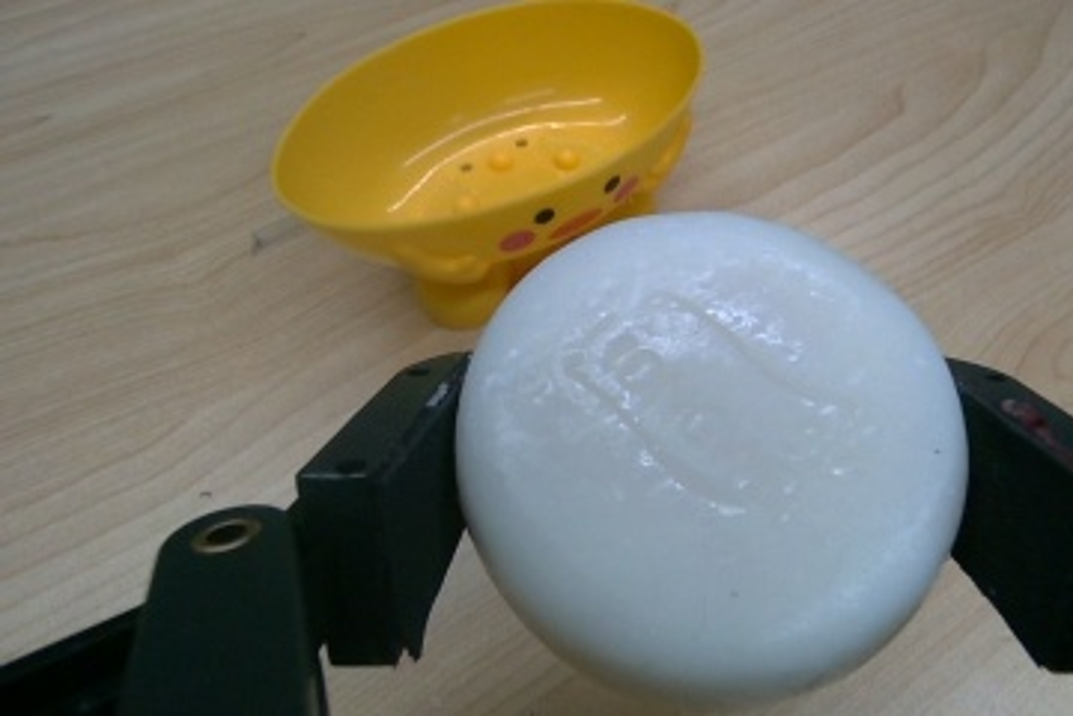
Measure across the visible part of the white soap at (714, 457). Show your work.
True size ≈ 6.0 cm
Endpoints: (460, 457), (964, 457)
Apparent size = 964 − 460 = 504 px
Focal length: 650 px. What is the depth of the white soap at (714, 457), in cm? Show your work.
Distance = focal length × true size / apparent size = 650 × 6.0 / 504 = 7.7 cm
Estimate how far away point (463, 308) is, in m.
0.20
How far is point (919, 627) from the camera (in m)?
0.17
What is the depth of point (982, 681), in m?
0.16
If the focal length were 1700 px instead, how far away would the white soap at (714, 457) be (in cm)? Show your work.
Distance = focal length × true size / apparent size = 1700 × 6.0 / 504 = 20.2 cm
